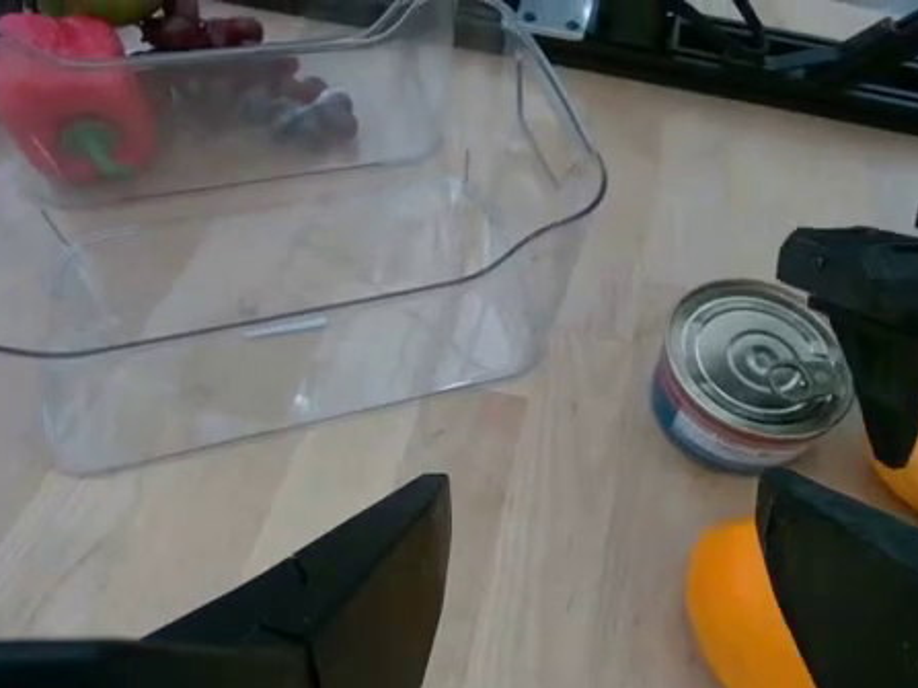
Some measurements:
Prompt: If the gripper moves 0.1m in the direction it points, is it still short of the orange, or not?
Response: no

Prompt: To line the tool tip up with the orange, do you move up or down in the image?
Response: down

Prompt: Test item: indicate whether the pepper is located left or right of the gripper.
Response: left

